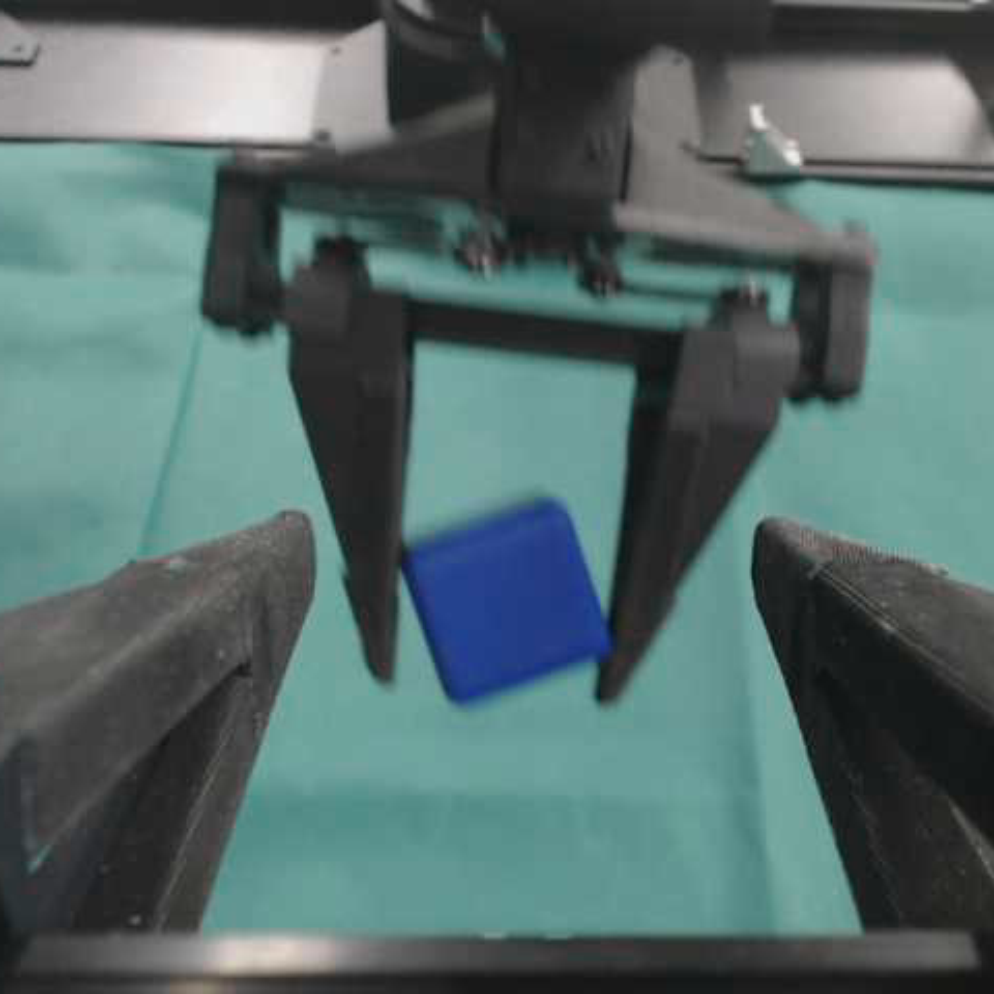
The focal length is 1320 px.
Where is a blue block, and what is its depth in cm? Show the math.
Location: (504, 595)
Opposite edges: (423, 628), (587, 571)
Span in pixels = √((587 - 423)² + (628 - 571)²) = 174 px
True span ≈ 3.2 cm
Depth = focal length × true span / span in pixels = 1320 × 3.2 / 174 = 24.3 cm
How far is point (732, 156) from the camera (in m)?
0.67
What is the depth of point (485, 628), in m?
0.24
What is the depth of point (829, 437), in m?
0.57
